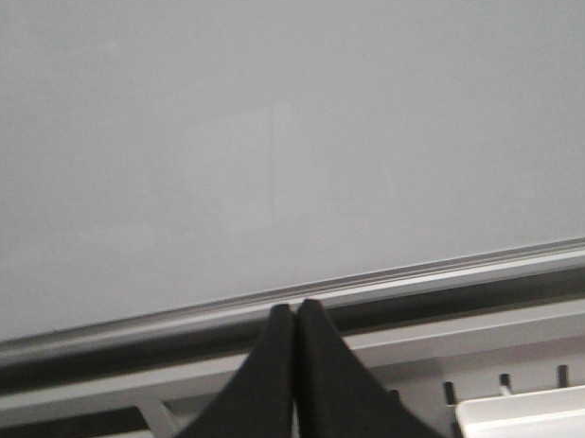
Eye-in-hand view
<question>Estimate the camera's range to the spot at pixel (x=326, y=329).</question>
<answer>9.7 cm</answer>
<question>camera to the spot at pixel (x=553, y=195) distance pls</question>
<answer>26.9 cm</answer>
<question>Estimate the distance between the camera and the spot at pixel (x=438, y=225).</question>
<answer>28.1 cm</answer>
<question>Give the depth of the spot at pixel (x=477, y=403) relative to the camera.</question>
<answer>35.2 cm</answer>
